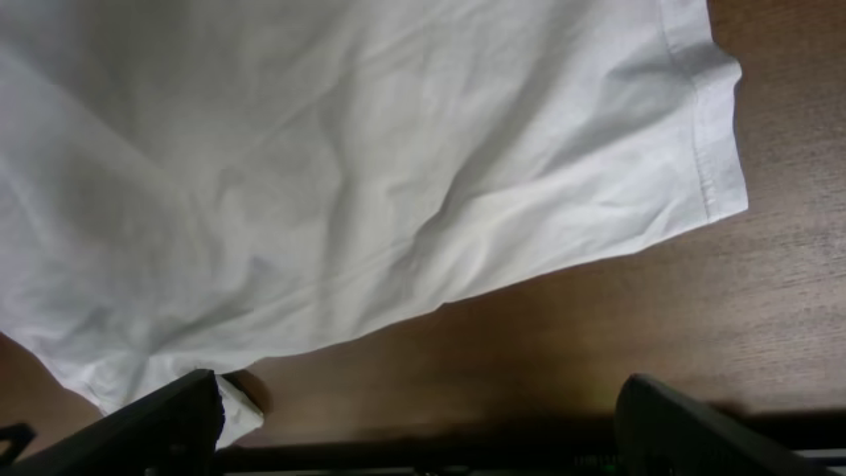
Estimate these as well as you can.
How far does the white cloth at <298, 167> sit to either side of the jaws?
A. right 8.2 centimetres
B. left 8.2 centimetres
B.
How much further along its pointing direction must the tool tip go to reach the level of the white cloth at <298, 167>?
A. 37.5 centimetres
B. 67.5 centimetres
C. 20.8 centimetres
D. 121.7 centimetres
C.
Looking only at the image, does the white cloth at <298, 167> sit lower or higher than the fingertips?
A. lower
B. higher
B.
